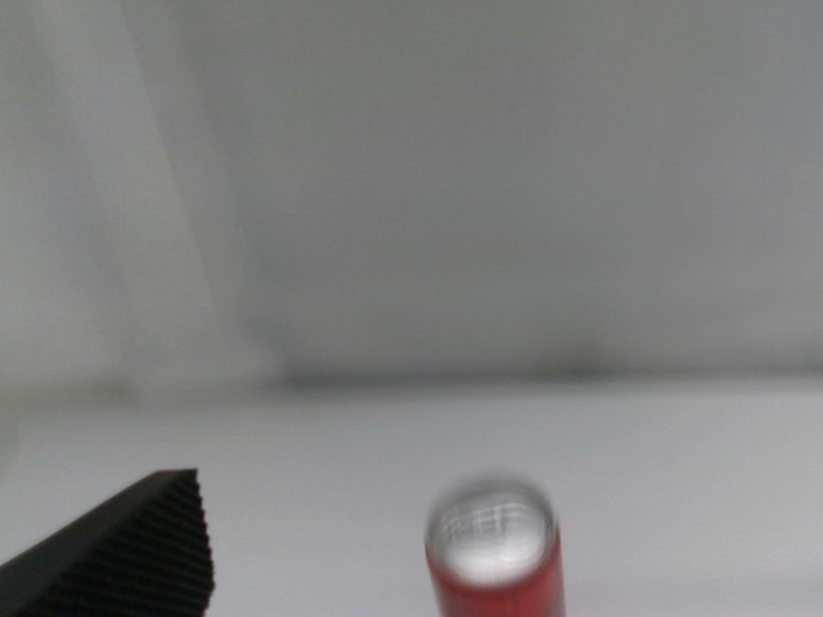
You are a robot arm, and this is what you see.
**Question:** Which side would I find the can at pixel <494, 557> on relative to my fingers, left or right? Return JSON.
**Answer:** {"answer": "left"}

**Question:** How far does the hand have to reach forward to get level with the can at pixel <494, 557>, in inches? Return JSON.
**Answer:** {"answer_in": 6.2}

